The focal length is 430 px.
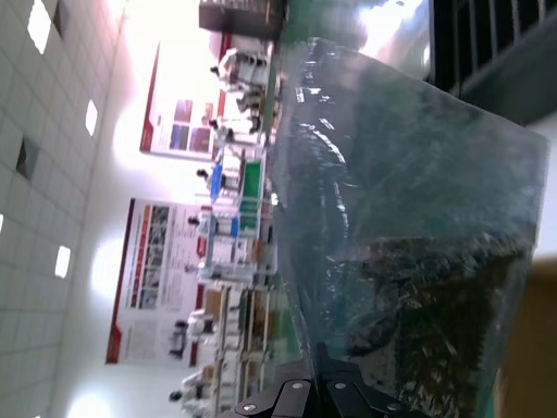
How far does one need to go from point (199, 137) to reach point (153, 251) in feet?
6.002

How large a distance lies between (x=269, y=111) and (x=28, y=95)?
2.686 metres

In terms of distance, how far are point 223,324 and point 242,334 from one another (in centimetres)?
30.1

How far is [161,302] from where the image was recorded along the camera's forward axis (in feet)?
20.877

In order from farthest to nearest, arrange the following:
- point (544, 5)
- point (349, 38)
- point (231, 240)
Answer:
point (231, 240) → point (349, 38) → point (544, 5)

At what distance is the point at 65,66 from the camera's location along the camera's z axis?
5530 mm

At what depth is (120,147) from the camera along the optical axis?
6.503m

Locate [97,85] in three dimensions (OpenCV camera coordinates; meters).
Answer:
(-2.721, -1.859, 6.476)

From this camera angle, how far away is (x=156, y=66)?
6537mm

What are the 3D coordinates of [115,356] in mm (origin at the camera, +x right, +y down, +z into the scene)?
(-2356, 2139, 6314)

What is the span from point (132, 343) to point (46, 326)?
3.833 feet

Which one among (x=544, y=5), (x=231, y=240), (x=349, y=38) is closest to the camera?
(x=544, y=5)

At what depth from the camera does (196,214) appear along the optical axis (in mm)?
6409

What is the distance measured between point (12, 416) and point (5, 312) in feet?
4.541

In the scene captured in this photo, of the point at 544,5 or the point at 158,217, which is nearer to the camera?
the point at 544,5

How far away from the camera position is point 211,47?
6.529 m

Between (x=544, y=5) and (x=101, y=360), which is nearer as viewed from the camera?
(x=544, y=5)

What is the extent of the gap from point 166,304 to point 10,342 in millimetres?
1976

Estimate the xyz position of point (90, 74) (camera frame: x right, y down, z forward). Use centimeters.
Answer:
(-271.4, -194.7, 623.0)

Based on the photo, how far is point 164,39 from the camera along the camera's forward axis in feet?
21.492

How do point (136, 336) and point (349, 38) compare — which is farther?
point (136, 336)

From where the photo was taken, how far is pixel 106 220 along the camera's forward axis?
21.118ft

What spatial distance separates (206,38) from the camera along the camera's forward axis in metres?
6.557
